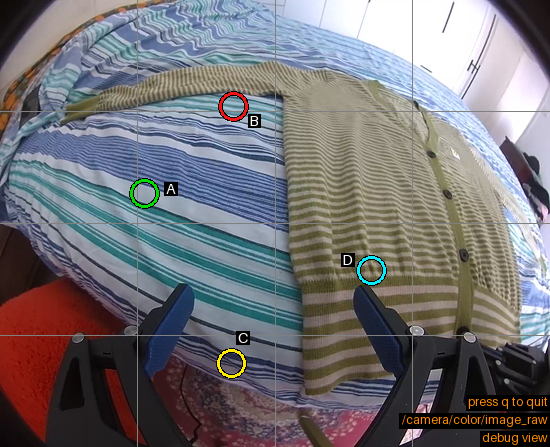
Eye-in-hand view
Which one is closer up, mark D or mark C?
mark C
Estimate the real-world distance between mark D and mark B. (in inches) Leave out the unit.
9.6
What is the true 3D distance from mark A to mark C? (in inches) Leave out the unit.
5.6
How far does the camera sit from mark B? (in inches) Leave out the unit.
9.4
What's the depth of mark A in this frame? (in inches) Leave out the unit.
5.8
